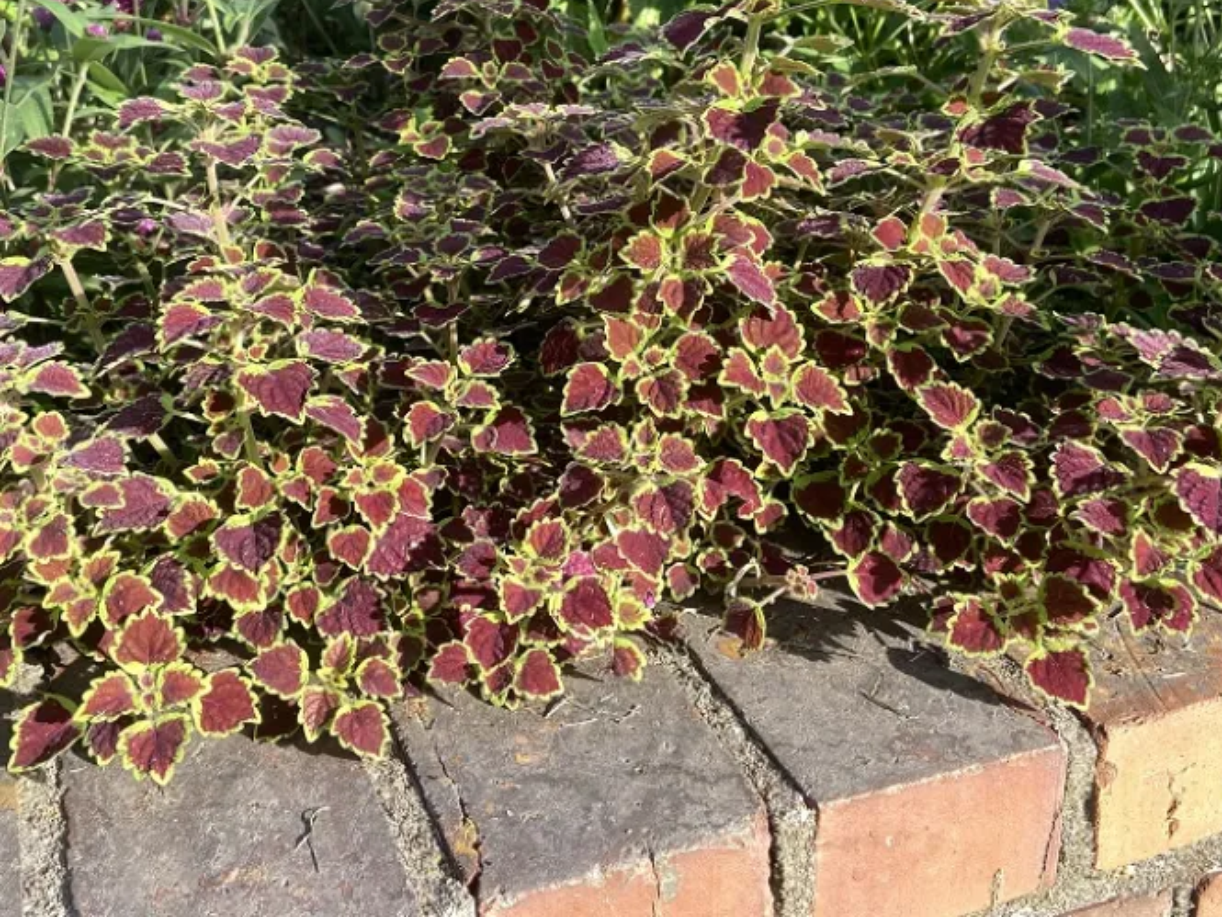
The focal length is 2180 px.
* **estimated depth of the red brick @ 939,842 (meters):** 0.719
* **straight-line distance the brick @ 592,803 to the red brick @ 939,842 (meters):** 0.117
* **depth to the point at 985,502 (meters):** 0.755
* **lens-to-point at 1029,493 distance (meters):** 0.762
